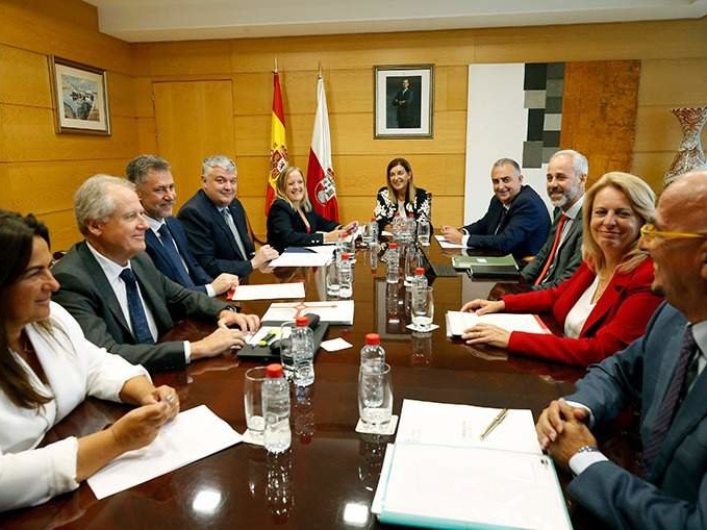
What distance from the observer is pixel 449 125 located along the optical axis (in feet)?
17.6

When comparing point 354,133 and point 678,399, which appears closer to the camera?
point 678,399

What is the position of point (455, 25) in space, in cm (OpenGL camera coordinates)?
(97, 227, -499)

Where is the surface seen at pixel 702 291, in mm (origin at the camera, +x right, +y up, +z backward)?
(659, -49, -991)

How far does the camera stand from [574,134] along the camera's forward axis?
16.9ft

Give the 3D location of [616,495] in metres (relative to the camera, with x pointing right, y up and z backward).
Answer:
(0.45, -0.40, -0.90)

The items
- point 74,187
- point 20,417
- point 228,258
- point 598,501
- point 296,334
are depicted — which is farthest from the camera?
point 74,187

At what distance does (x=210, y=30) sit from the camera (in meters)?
5.09

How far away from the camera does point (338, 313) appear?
2.04 meters

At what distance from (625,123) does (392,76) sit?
2315 millimetres

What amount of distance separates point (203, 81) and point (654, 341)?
5.32m

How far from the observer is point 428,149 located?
5416 mm

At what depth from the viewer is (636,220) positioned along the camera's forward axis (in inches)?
69.0

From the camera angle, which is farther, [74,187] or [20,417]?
[74,187]

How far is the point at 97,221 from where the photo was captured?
186 centimetres

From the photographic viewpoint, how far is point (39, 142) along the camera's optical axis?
4.29 meters

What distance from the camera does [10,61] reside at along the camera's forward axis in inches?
158

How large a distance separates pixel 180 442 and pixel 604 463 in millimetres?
872

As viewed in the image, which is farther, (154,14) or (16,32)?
(154,14)

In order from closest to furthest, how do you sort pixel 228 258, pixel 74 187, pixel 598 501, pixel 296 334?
pixel 598 501
pixel 296 334
pixel 228 258
pixel 74 187

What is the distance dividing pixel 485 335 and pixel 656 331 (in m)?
0.55

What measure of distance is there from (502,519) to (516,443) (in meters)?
0.27

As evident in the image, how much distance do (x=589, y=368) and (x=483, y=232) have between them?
319 centimetres
